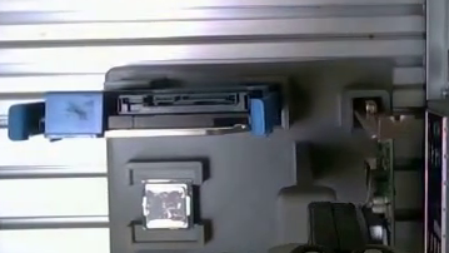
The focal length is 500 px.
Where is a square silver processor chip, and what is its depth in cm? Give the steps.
Position in the image: (166, 198)
Edges: (143, 204), (191, 204)
Size in pixels = 191 − 143 = 48 px
Real size ≈ 3.6 cm
Distance = focal length × real size ÷ size in pixels = 500 × 3.6 ÷ 48 = 37.5 cm
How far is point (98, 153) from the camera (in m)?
0.376
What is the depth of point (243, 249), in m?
0.371
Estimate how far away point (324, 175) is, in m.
0.370
